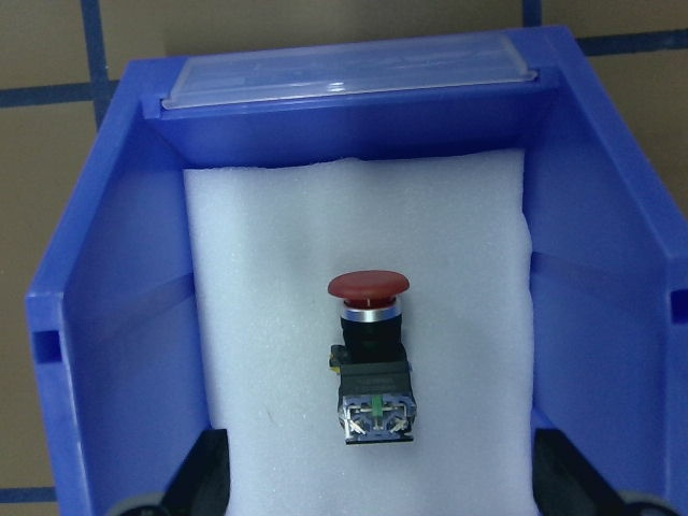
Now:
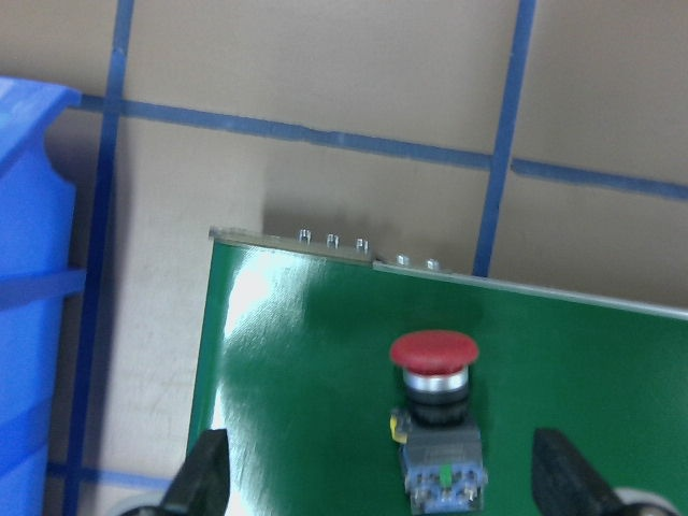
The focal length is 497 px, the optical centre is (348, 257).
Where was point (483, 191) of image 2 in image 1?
out of view
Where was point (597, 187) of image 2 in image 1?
out of view
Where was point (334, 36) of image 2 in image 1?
out of view
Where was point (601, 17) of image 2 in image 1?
out of view
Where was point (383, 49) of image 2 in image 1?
out of view
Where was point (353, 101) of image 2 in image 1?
out of view
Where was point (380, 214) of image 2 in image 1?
out of view
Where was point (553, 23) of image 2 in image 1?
out of view
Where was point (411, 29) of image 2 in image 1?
out of view
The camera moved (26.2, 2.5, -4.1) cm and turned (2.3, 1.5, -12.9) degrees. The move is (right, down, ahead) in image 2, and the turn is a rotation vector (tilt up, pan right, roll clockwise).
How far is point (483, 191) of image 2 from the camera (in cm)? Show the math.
In image 1: out of view, so can't triangulate
Estimated depth ~ 30.8 cm
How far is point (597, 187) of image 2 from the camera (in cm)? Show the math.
In image 1: out of view, so can't triangulate
Estimated depth ~ 30.7 cm
